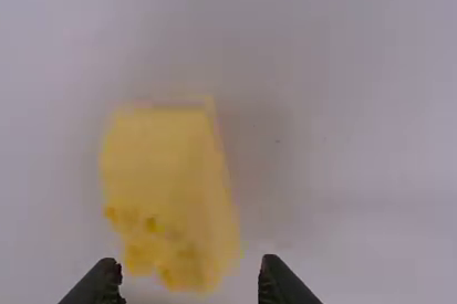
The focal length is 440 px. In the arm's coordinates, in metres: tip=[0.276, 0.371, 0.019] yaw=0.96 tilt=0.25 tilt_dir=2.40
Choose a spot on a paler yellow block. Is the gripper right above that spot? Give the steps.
Paler yellow block: pixel (170, 210)
Going straight down, the gripper lands at: (188, 228)
Gap right in the image ≈ -0.005 m
Gap up in the image ≈ 0.005 m
Image right, in the arm's axes = (cos(yaw), sin(yaw)) = (cos(0.96), sin(0.96)) = (0.574, 0.819)
Image up, in the arm's axes = (-sin(yaw), cos(yaw)) = (-0.819, 0.574)
Move = gap right · image right + gap up · image up = -0.005 · (0.574, 0.819) + 0.005 · (-0.819, 0.574) = (-0.007, -0.001) m
Goal = tip + move = (0.276, 0.371) + (-0.007, -0.001) = (0.269, 0.370) m
Length of the move = √((-0.007)² + (-0.001)²) = 0.007 m
Lined up (within 0.02 m)? 0.007 < 0.02, so yes
